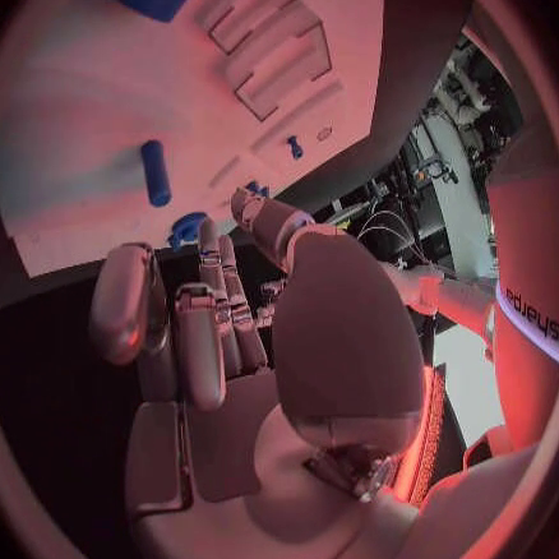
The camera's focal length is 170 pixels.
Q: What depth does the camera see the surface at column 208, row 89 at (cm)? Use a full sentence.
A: In this image, the depth of the surface at column 208, row 89 is roughly 8.4 cm.
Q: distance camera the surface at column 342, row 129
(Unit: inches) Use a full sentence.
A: From where the picture was taken, the surface at column 342, row 129 is about 8.0 in away.
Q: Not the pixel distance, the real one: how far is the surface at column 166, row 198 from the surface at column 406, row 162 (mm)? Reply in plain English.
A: Straight-line distance, the surface at column 166, row 198 to the surface at column 406, row 162: 778 mm.
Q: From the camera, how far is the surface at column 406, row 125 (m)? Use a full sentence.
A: The camera is separated from the surface at column 406, row 125 by 0.258 m.
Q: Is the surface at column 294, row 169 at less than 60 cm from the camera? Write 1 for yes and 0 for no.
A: 1
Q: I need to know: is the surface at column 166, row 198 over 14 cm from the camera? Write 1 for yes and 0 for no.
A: 0
